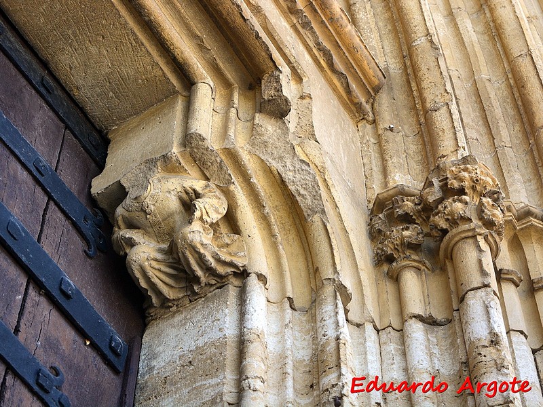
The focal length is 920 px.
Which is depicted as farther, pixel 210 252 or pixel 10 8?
pixel 10 8

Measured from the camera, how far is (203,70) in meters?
3.10

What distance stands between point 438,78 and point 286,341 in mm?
1732

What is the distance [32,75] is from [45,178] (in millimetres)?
468

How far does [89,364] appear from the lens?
2.51m

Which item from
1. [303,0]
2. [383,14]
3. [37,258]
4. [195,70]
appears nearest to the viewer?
[37,258]

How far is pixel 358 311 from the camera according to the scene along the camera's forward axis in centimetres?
277

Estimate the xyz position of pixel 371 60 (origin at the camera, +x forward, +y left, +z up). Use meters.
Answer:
(3.82, -0.42, 0.59)

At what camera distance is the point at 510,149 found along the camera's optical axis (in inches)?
144

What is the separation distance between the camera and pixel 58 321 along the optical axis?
2.47 metres

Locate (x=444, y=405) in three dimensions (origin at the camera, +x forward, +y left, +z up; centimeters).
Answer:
(251, -47, -55)

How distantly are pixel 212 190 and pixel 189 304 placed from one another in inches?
14.0

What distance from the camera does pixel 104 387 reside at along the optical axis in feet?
8.27

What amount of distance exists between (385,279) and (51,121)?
1191mm

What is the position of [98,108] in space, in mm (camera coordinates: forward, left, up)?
(3176, 597, 330)

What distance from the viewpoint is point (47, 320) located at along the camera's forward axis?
7.98 ft

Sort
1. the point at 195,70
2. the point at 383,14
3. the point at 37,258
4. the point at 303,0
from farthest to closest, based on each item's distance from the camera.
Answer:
the point at 383,14 > the point at 303,0 > the point at 195,70 > the point at 37,258

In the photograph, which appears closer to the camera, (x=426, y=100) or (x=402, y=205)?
(x=402, y=205)

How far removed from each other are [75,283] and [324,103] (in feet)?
4.19

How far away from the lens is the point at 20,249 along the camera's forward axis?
244 centimetres

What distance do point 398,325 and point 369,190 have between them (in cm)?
75

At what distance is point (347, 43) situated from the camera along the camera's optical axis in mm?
3727
